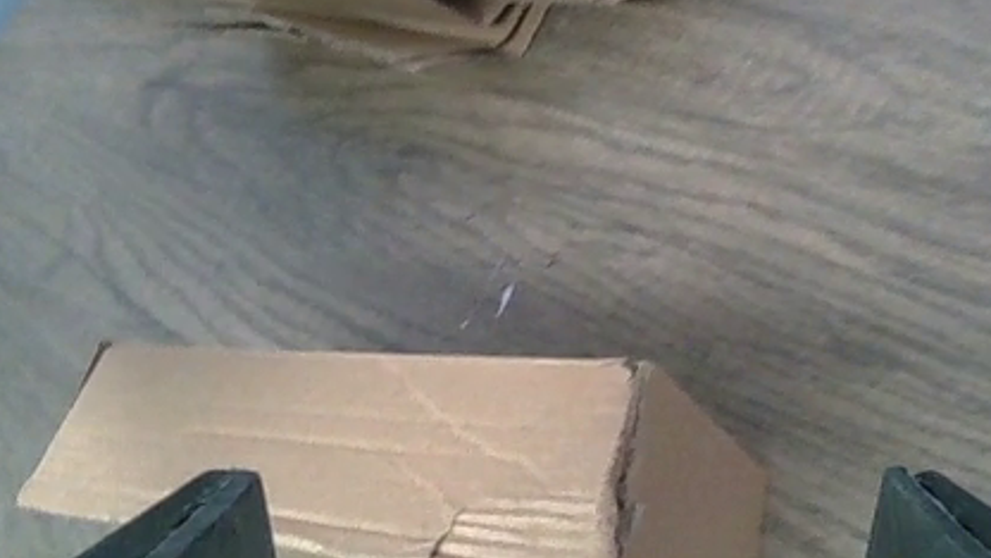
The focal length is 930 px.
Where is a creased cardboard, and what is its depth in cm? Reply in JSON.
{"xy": [546, 490], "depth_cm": 19.0}
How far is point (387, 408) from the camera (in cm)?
22.2
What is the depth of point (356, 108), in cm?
42.8
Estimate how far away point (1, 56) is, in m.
0.627
